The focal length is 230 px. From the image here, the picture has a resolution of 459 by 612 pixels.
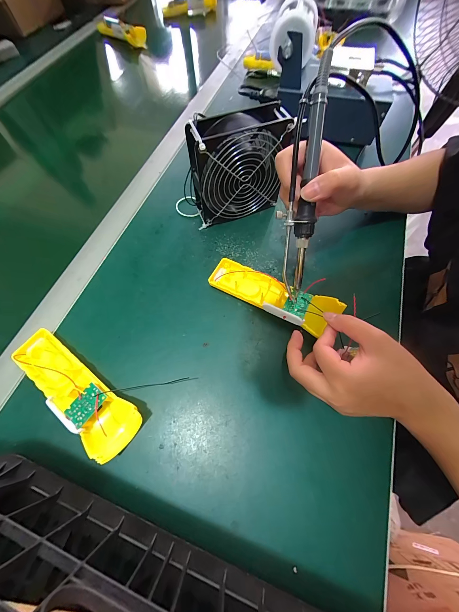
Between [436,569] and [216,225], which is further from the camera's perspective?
[436,569]

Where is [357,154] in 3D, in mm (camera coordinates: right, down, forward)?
(226, -269, 405)

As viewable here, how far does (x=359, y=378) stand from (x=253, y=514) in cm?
16.0

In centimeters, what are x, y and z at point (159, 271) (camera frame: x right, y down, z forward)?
(-9.8, -4.8, 32.1)

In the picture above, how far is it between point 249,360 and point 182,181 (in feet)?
1.057

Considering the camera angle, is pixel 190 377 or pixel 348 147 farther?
pixel 348 147

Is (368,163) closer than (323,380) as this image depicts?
No

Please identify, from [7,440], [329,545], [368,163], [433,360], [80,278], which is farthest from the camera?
[368,163]

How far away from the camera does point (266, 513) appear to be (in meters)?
0.213

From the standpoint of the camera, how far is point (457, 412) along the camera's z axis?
7.62 inches

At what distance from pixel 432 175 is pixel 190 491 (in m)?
0.462

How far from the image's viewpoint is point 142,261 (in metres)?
0.325

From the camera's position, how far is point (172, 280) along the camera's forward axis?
31.5 cm

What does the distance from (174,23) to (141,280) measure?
887 mm

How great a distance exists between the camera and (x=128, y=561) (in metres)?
0.190

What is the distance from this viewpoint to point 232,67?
1.737 feet

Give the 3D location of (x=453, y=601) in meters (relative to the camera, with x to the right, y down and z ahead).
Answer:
(0.369, 0.488, 0.378)

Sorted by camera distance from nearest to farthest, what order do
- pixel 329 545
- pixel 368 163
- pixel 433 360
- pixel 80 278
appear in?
pixel 329 545 → pixel 433 360 → pixel 80 278 → pixel 368 163

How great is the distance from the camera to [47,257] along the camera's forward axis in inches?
25.45

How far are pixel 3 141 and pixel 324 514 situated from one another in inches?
35.38

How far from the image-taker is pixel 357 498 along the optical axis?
0.219 metres

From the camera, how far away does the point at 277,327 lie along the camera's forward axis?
28.4cm

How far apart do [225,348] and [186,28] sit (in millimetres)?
1018
